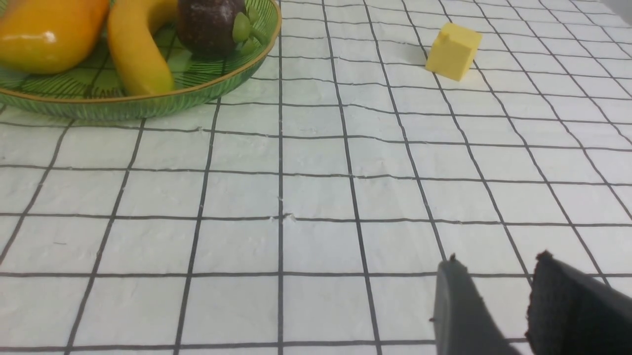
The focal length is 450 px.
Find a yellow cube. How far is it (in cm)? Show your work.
Position in the image: (453, 51)
Edges: (432, 43), (473, 59)
Apparent span = sqrt((473 - 432)^2 + (59 - 43)^2) = 44 px
Physical span ≈ 3.9 cm
Distance = focal length * physical span / apparent span = 450 * 3.9 / 44 = 39.9 cm
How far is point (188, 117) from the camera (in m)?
0.33
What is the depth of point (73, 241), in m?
0.25
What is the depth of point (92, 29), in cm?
34.8
